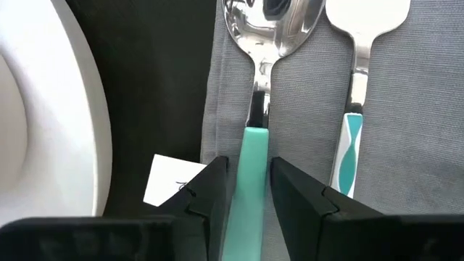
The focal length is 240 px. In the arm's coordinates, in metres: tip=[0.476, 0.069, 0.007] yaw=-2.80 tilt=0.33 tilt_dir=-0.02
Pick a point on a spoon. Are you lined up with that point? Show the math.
Spoon: pixel (270, 29)
Spot straight below the gripper: (253, 170)
Offset right in the image ≈ 0.005 m
Offset up in the image ≈ 0.061 m
Image right, in the arm's axes = (cos(yaw), sin(yaw)) = (cos(-2.80), sin(-2.80)) = (-0.942, -0.335)
Image up, in the arm's axes = (-sin(yaw), cos(yaw)) = (0.335, -0.942)
Move = offset right · image right + offset up · image up = 0.005 · (-0.942, -0.335) + 0.061 · (0.335, -0.942) = (0.016, -0.059) m
New position = tip + move = (0.476, 0.069) + (0.016, -0.059) = (0.492, 0.010) m
Length of the move = √(0.016² + (-0.059)²) = 0.061 m
Lined up (within 0.02 m)? 0.061 ≥ 0.02, so no
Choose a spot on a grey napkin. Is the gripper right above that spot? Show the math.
Grey napkin: pixel (406, 109)
Spot straight below the gripper: (253, 170)
Offset right in the image ≈ 0.058 m
Offset up in the image ≈ 0.030 m
Image right, in the arm's axes = (cos(yaw), sin(yaw)) = (cos(-2.80), sin(-2.80)) = (-0.942, -0.335)
Image up, in the arm's axes = (-sin(yaw), cos(yaw)) = (0.335, -0.942)
Move = offset right · image right + offset up · image up = 0.058 · (-0.942, -0.335) + 0.030 · (0.335, -0.942) = (-0.045, -0.048) m
New position = tip + move = (0.476, 0.069) + (-0.045, -0.048) = (0.431, 0.021) m
Length of the move = √((-0.045)² + (-0.048)²) = 0.066 m
Lined up (within 0.02 m)? 0.066 ≥ 0.02, so no
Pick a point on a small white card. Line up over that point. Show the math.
Small white card: pixel (171, 181)
Spot straight below the gripper: (253, 170)
Offset right in the image ≈ -0.040 m
Offset up in the image ≈ -0.008 m
Image right, in the arm's axes = (cos(yaw), sin(yaw)) = (cos(-2.80), sin(-2.80)) = (-0.942, -0.335)
Image up, in the arm's axes = (-sin(yaw), cos(yaw)) = (0.335, -0.942)
Move = offset right · image right + offset up · image up = -0.040 · (-0.942, -0.335) + (-0.008) · (0.335, -0.942) = (0.035, 0.021) m
New position = tip + move = (0.476, 0.069) + (0.035, 0.021) = (0.511, 0.090) m
Length of the move = √(0.035² + 0.021²) = 0.041 m
Already lined up (within 0.02 m)? 0.041 ≥ 0.02, so no
